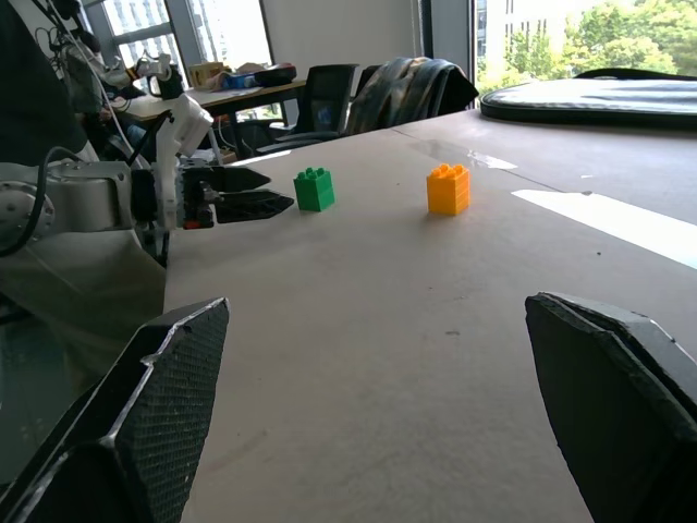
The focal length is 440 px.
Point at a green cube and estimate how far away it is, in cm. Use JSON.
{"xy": [313, 187], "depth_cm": 46.8}
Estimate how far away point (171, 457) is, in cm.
7.0
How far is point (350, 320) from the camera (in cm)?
29.1
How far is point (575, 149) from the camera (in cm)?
52.7
